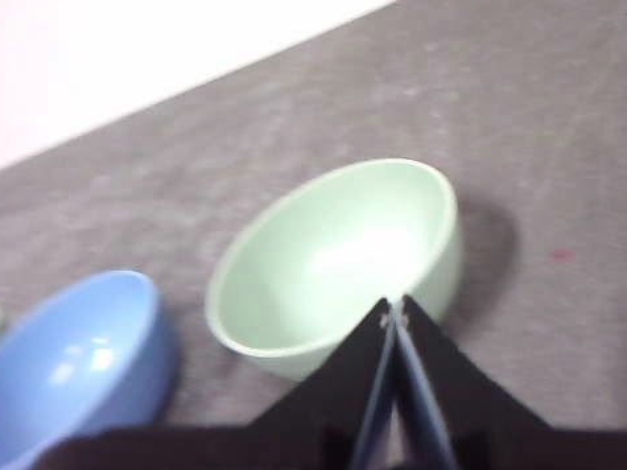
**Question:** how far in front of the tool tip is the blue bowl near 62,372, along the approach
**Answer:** Something like 20.2 cm.

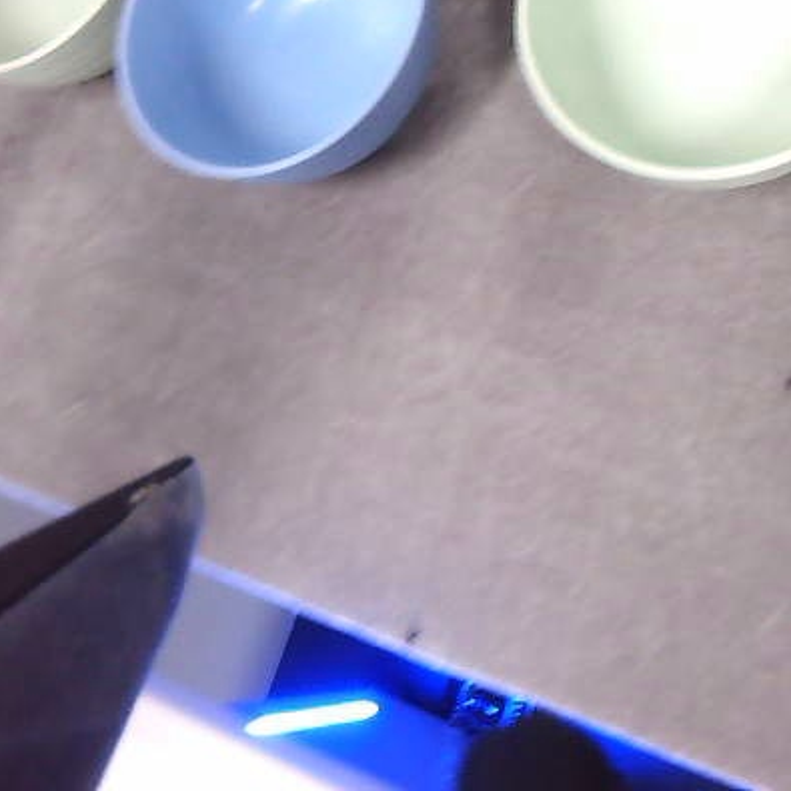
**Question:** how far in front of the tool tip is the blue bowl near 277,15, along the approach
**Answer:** Something like 31.6 cm.

